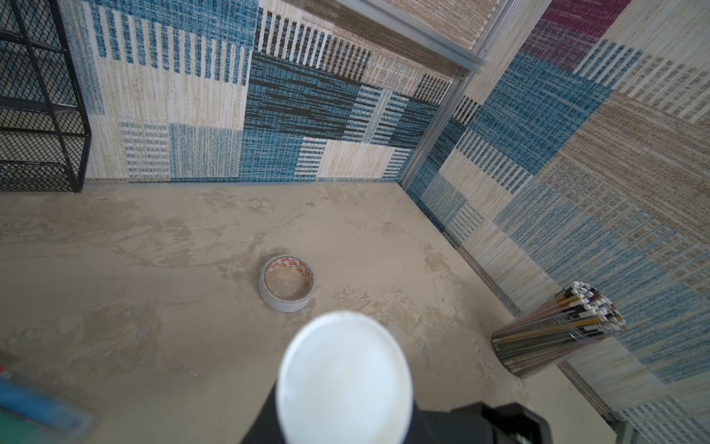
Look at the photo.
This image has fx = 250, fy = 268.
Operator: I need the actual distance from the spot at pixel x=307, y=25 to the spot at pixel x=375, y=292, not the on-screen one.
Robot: Measured point to point, the spot at pixel x=307, y=25 and the spot at pixel x=375, y=292 are 19.0 inches apart.
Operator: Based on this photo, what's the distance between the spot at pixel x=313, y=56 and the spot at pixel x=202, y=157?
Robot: The direct distance between the spot at pixel x=313, y=56 and the spot at pixel x=202, y=157 works out to 11.6 inches.
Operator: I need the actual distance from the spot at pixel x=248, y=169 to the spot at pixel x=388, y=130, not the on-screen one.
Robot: Taking depth into account, the spot at pixel x=248, y=169 and the spot at pixel x=388, y=130 are 15.8 inches apart.
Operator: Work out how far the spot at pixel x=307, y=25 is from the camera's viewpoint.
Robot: The distance from the camera to the spot at pixel x=307, y=25 is 17.8 inches.
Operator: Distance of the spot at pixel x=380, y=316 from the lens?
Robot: The distance from the camera to the spot at pixel x=380, y=316 is 17.6 inches.
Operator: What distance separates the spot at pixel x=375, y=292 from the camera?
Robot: The z-distance from the camera to the spot at pixel x=375, y=292 is 19.0 inches.
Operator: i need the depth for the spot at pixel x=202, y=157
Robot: The spot at pixel x=202, y=157 sits 20.2 inches from the camera.
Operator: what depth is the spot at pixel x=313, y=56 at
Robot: The estimated depth of the spot at pixel x=313, y=56 from the camera is 19.4 inches.
